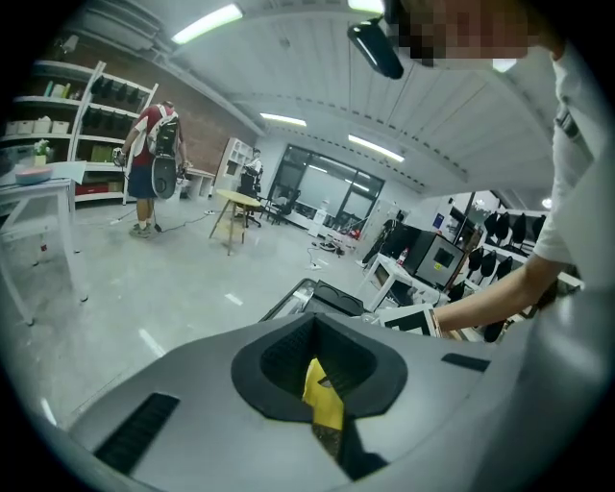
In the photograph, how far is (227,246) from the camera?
1864 mm

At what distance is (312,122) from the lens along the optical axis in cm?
294.0

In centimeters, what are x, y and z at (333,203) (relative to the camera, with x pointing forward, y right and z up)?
(422.4, 73.2, 122.5)

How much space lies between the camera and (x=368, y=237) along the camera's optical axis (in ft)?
13.313

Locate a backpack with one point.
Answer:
(165,139)

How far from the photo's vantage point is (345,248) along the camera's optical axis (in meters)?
4.101

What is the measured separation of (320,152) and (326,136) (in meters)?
0.519

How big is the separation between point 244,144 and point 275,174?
1.347 m

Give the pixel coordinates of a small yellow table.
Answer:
(236,202)

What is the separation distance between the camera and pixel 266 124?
3.727 m

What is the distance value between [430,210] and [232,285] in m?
5.245

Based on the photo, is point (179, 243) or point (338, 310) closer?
point (338, 310)

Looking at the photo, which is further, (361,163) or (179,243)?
(361,163)

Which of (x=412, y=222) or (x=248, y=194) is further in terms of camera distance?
(x=412, y=222)

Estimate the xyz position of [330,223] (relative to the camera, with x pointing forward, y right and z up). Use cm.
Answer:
(441.0, 63.5, 63.6)

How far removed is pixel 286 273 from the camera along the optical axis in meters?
1.928

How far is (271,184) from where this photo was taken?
174.51 inches

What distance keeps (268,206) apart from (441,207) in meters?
5.293

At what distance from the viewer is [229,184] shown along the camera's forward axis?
367.3cm
